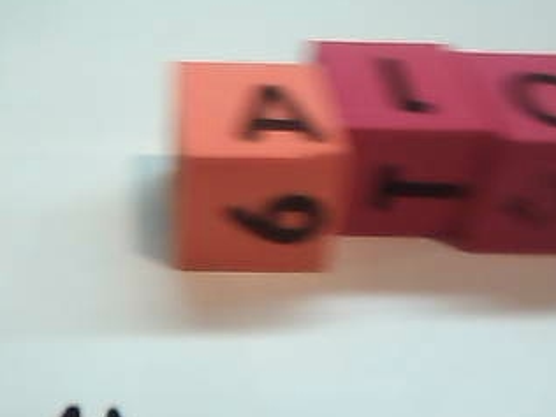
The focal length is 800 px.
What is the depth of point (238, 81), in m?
0.268
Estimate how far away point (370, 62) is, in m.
0.283
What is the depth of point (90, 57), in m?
0.367
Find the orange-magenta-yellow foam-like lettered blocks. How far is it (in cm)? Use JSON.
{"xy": [259, 166], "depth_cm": 24.0}
